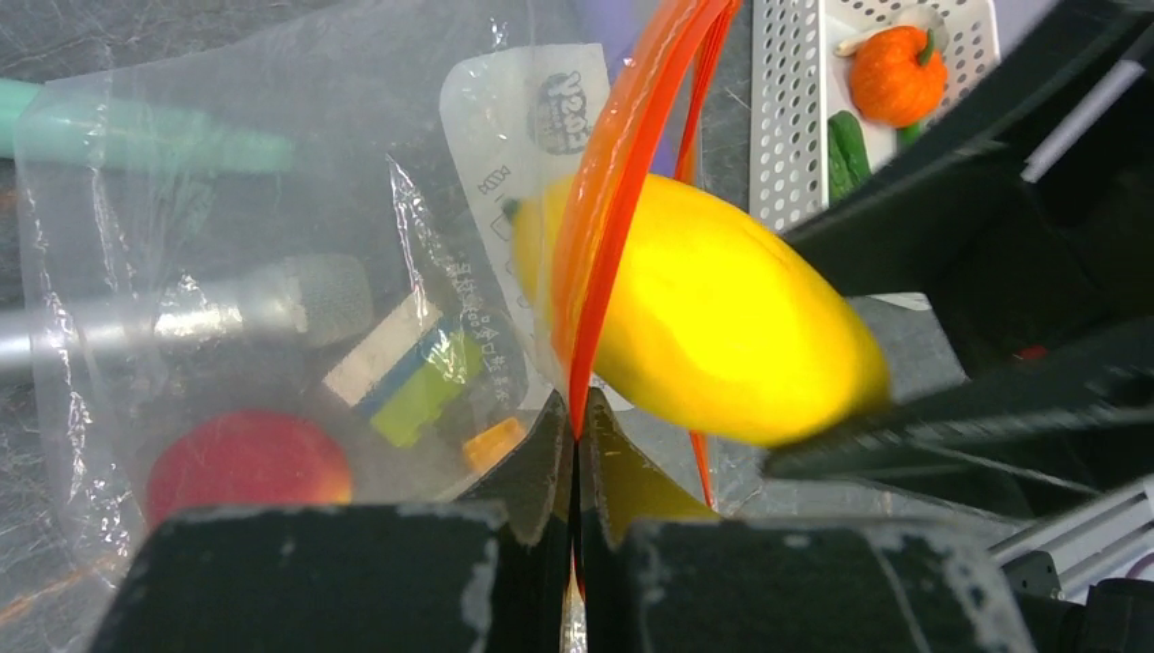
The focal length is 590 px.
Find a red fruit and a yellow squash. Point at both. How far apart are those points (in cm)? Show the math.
Red fruit: at (257, 456), depth ≈ 27.4 cm
Yellow squash: at (739, 350), depth ≈ 13.0 cm
Difference across the image ≈ 19.5 cm
Depth difference = 27.4 - 13.0 = 14.4 cm
Straight-line distance = √(difference across the image² + depth difference²) = √(19.5² + 14.4²) = 24.2 cm
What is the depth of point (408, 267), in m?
0.331
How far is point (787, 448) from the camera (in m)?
0.151
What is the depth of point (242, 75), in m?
0.312
